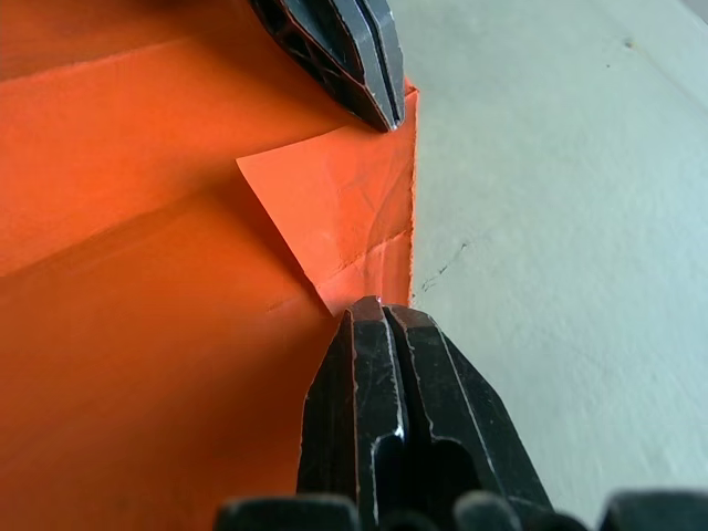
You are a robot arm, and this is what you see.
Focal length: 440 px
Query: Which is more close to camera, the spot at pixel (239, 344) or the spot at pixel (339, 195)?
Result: the spot at pixel (239, 344)
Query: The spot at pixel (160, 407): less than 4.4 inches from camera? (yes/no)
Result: yes
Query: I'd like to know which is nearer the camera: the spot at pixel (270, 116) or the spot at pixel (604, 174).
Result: the spot at pixel (270, 116)
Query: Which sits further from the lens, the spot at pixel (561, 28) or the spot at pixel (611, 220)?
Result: the spot at pixel (561, 28)
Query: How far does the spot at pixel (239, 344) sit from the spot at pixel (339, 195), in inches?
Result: 1.9 inches
